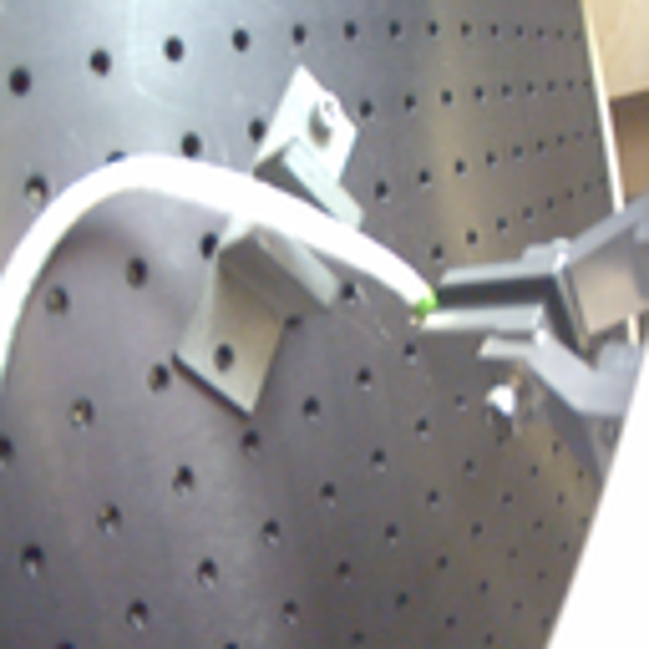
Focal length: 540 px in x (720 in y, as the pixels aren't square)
far object the spot at pixel (367, 48) vs the spot at pixel (560, 200)	the spot at pixel (560, 200)
the spot at pixel (555, 590) minus the spot at pixel (266, 590) depth	11.4 centimetres
the spot at pixel (337, 266) z distance from camera	19.7 centimetres
sensor-to-spot at pixel (256, 565) distance	17.7 centimetres
sensor-to-spot at pixel (119, 179) distance	13.6 centimetres
estimated 3D distance, the spot at pixel (337, 266) to the spot at pixel (560, 200)	17.0 centimetres
